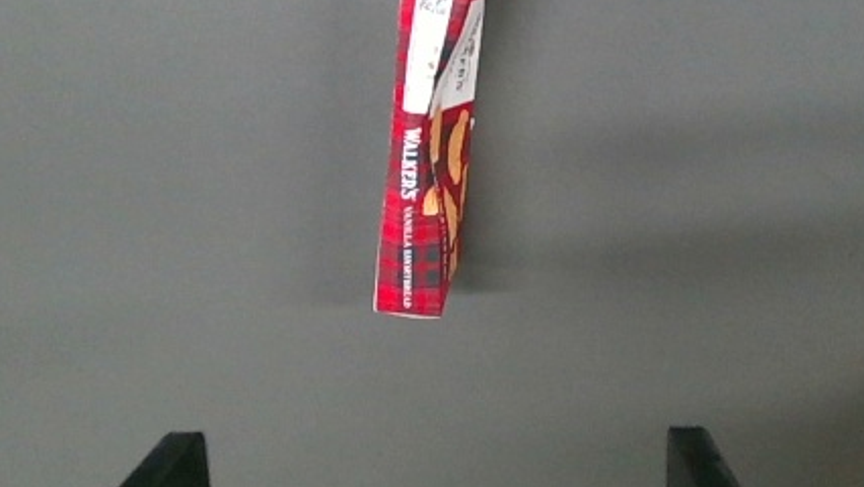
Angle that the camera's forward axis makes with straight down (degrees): 21
